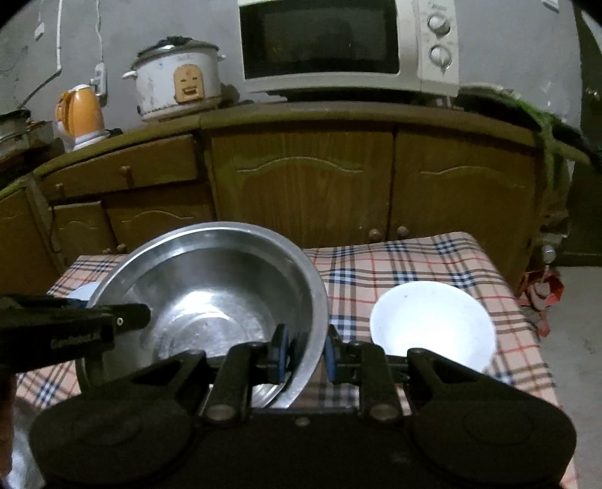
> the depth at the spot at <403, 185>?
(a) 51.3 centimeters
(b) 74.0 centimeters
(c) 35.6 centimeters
(a) 51.3 centimeters
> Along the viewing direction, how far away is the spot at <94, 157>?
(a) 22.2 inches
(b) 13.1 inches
(a) 22.2 inches
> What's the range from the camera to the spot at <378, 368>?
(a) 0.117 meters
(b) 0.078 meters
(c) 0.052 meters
(b) 0.078 meters
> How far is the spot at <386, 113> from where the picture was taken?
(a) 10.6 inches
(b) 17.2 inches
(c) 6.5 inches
(b) 17.2 inches
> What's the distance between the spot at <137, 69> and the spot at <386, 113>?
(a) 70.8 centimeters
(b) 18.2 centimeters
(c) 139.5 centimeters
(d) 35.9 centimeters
(a) 70.8 centimeters
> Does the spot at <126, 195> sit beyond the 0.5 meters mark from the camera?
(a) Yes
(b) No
(a) Yes
